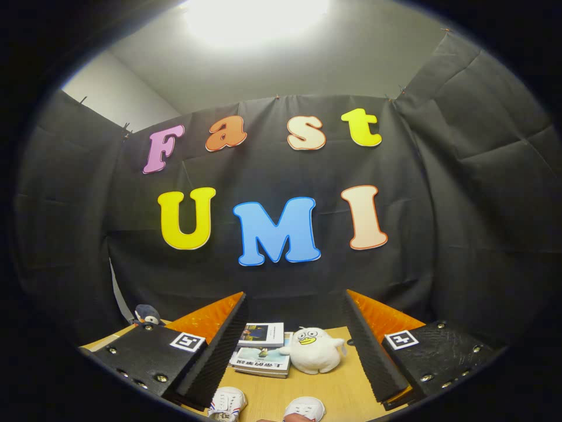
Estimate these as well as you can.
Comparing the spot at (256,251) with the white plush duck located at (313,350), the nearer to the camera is the white plush duck located at (313,350).
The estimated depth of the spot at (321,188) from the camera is 84 cm.
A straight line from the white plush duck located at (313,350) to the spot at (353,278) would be 43 cm long.
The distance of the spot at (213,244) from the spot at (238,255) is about 14 cm.
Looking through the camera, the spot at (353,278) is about 74 cm away.
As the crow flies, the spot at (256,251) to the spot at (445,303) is 86 cm.
